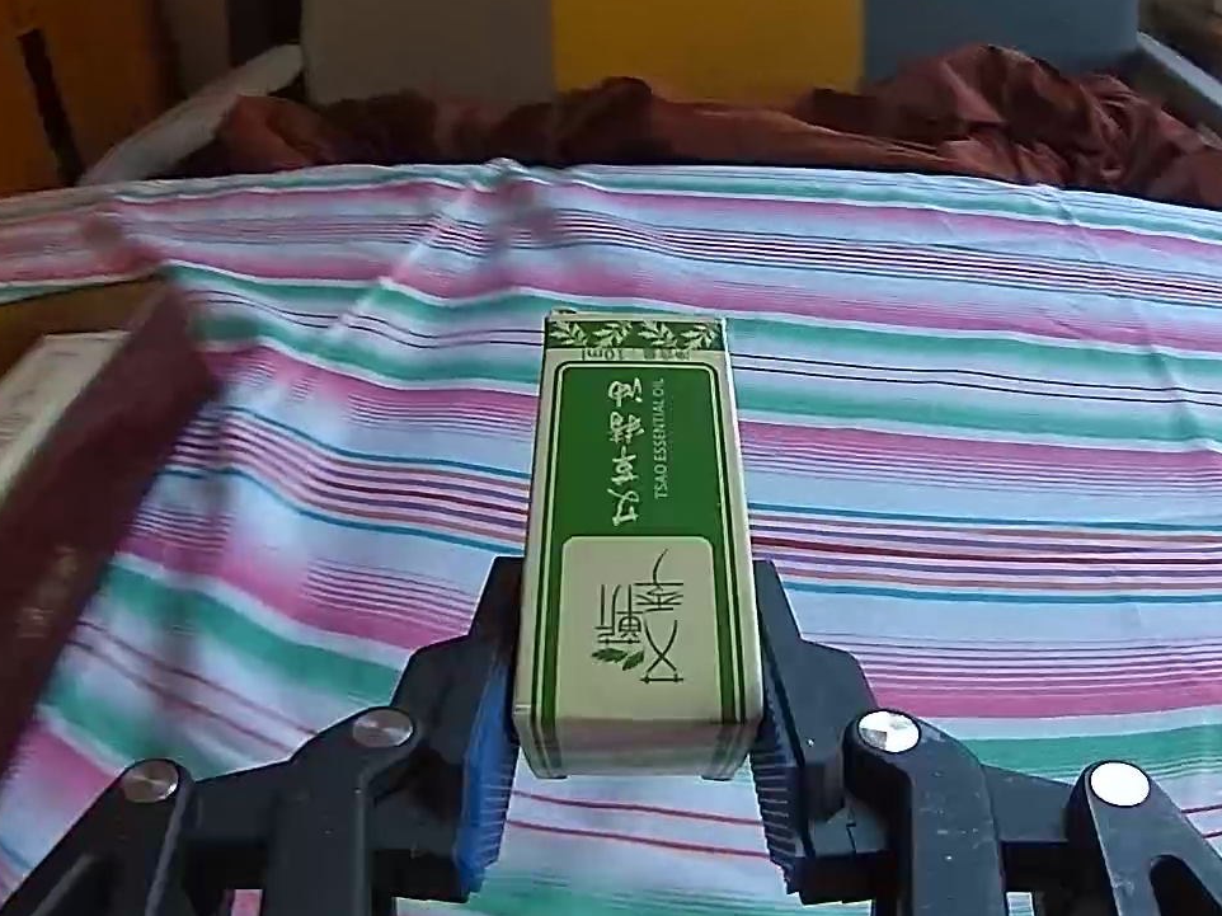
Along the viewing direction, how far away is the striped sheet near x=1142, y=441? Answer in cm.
About 24.6 cm from the camera.
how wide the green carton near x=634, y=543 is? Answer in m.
Around 0.030 m, I'd say.
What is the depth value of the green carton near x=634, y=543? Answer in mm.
I'd estimate 102 mm.
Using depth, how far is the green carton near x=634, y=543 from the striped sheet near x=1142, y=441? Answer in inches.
About 9.4 in, straight-line.
